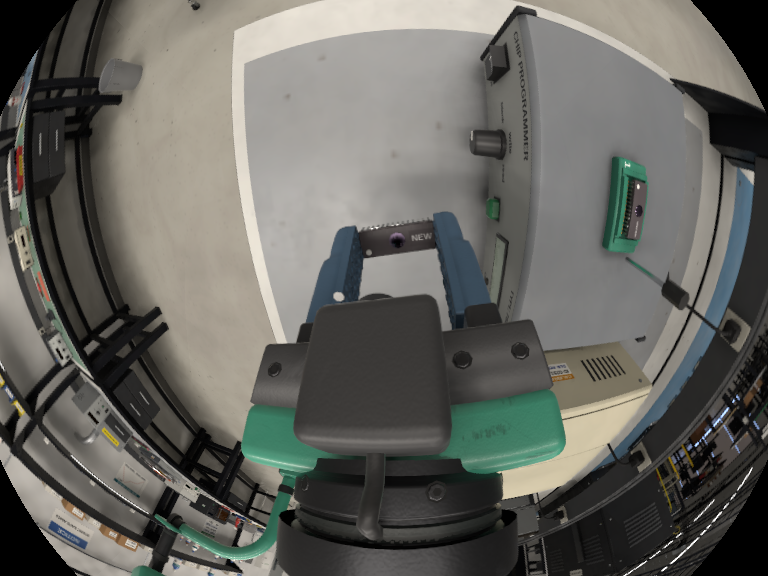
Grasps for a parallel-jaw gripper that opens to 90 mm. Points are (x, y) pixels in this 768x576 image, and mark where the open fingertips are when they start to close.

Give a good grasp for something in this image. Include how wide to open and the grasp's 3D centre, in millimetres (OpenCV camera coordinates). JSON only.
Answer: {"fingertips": [[592, 198], [652, 179]], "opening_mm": 68, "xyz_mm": [156, -65, 101]}

